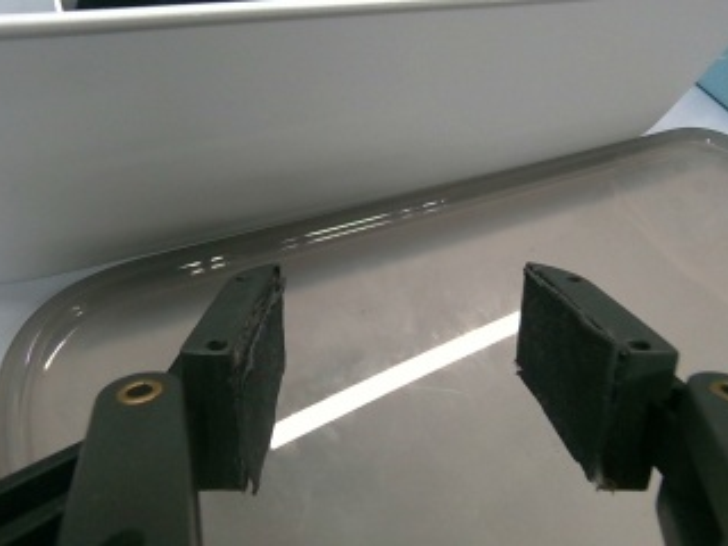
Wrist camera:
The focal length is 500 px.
**How far from the camera would you say the spot at pixel 340,472 is in centimetres?**
12.1 centimetres

**How far from the camera would you say the spot at pixel 631,164 is in centimetres?**
21.9 centimetres

**How far from the camera would you say the spot at pixel 80,422 is in centimetres?**
11.6 centimetres

**How far from the camera would you say the spot at pixel 474,369 is in centimetres?**
14.6 centimetres

**How far from the camera would you say the spot at pixel 726,349 is in centimetres?**
17.0 centimetres

**How far from the camera would you say the spot at pixel 654,228 is in centimetres?**
19.8 centimetres

**What's the camera depth reading for the spot at pixel 610,201 in centimetres?**
20.2 centimetres

